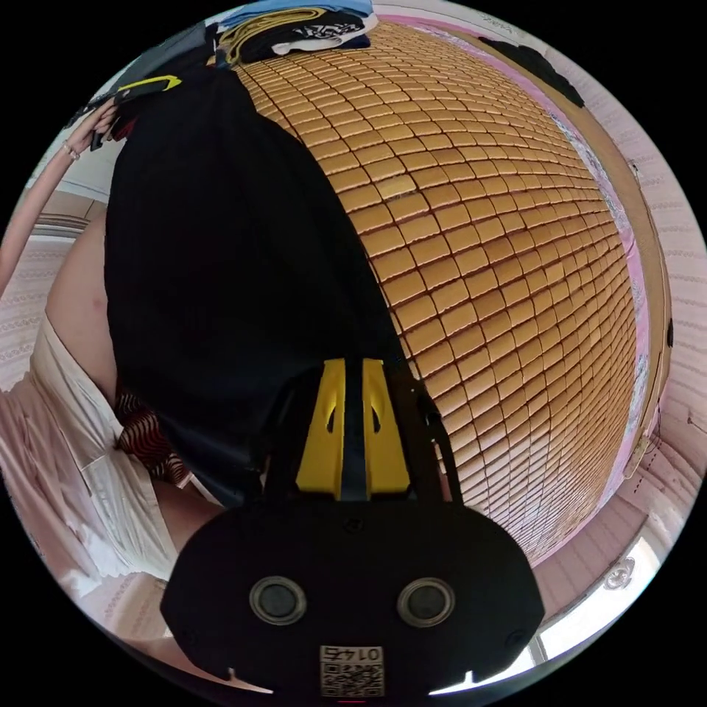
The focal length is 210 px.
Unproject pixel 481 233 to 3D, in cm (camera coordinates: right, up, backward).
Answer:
(12.1, 11.7, -14.9)

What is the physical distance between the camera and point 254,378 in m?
0.166

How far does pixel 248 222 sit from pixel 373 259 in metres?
0.110

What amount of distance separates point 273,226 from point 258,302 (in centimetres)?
6.3

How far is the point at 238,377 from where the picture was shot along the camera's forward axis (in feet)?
0.543

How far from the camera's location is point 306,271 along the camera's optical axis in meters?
0.148

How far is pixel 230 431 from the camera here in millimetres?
176

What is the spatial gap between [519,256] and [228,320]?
0.282m

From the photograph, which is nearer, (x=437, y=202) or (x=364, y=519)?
(x=364, y=519)

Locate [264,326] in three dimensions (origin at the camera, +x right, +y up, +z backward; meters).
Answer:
(-0.070, 0.027, -0.157)

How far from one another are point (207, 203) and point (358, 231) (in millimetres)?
143

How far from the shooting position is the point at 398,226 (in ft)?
0.489

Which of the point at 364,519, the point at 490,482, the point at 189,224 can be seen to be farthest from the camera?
the point at 490,482

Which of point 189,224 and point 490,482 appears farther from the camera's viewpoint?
point 490,482

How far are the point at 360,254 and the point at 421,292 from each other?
59 millimetres

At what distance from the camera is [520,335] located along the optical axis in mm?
168

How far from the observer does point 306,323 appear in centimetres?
15.7

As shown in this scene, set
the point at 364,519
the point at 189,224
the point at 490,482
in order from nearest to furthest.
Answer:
the point at 364,519 < the point at 189,224 < the point at 490,482

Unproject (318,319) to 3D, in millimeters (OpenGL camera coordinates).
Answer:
(-26, 31, -157)

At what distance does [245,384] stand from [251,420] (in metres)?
0.036

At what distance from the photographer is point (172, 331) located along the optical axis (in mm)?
155

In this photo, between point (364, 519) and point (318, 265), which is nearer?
point (364, 519)

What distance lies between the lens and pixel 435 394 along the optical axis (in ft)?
0.574
